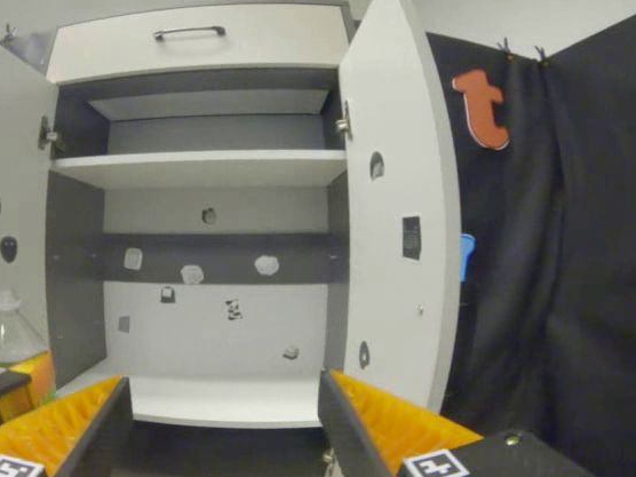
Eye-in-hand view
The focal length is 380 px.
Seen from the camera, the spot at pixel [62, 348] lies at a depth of 500 mm.
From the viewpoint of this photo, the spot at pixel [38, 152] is 401 mm away.
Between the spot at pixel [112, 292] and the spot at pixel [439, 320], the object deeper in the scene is the spot at pixel [112, 292].
